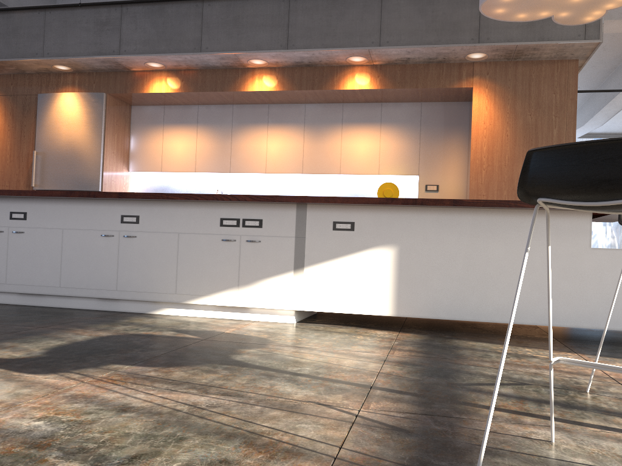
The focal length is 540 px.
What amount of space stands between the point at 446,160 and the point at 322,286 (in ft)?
10.3

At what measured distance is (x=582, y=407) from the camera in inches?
80.9

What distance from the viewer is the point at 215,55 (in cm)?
604

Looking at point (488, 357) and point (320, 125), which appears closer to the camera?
point (488, 357)

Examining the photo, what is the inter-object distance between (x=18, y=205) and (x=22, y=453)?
12.3 feet

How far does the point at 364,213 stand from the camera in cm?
398

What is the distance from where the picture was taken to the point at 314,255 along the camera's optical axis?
13.3 ft

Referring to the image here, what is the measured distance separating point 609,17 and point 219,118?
4.84 meters

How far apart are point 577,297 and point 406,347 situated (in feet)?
4.38

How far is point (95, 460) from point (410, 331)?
9.25ft

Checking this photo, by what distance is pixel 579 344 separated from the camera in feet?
12.0

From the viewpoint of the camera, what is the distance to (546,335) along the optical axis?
13.2 feet

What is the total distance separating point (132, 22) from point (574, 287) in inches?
215

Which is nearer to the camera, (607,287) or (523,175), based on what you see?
(523,175)

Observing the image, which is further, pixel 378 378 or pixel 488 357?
pixel 488 357

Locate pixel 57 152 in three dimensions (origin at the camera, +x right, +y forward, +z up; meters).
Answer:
(-3.49, 6.80, 1.17)

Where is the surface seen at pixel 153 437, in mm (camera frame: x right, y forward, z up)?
(-518, 1545, -553)

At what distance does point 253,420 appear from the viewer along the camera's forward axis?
1737mm

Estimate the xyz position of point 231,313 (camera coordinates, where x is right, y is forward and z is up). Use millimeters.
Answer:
(-805, 4214, -538)

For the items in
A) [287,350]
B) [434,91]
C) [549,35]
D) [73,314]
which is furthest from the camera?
[434,91]

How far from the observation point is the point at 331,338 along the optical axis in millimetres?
3471

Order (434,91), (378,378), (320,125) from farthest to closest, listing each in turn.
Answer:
1. (320,125)
2. (434,91)
3. (378,378)

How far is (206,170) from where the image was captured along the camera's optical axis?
7.07 meters
